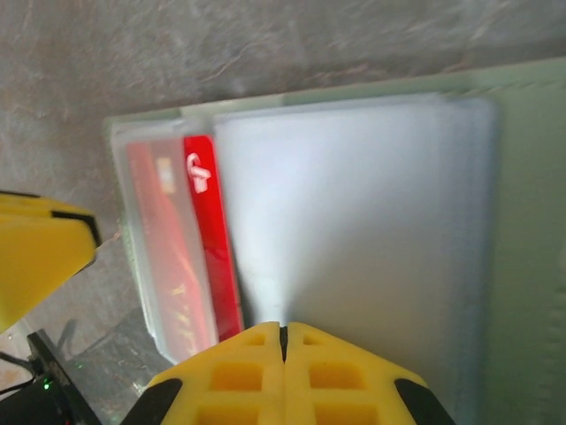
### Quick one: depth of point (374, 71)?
That's 6.9 centimetres.

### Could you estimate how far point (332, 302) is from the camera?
I'd estimate 8.4 centimetres.

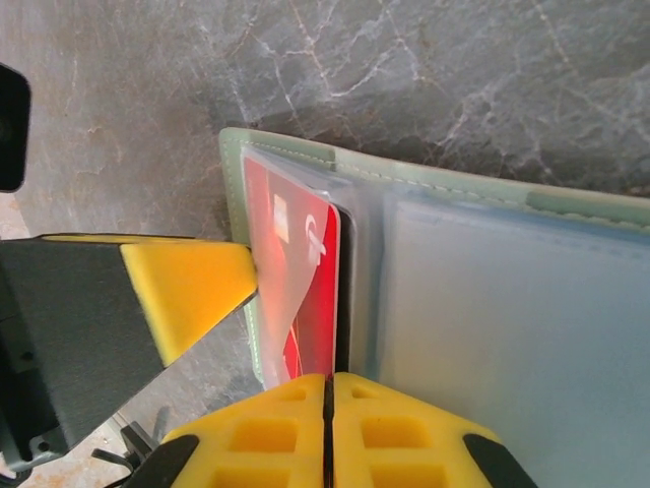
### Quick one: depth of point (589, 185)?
That's 6.6 centimetres.

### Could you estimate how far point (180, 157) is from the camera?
I'd estimate 16.0 centimetres.

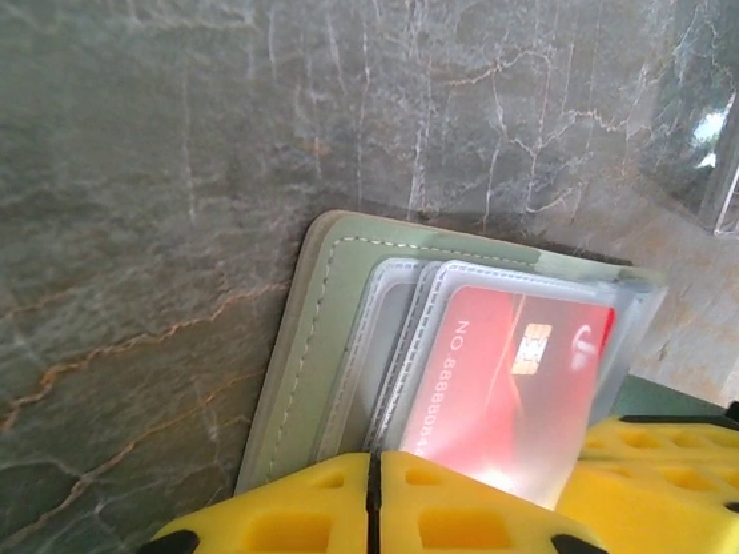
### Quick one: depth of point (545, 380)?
That's 10.8 centimetres.

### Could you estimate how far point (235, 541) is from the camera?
I'd estimate 6.2 centimetres.

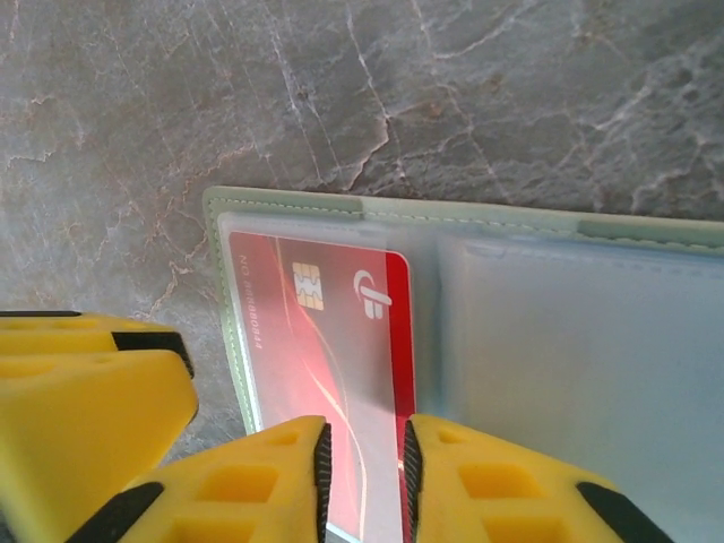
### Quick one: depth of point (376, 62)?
That's 8.6 centimetres.

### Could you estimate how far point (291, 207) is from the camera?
I'd estimate 11.3 centimetres.

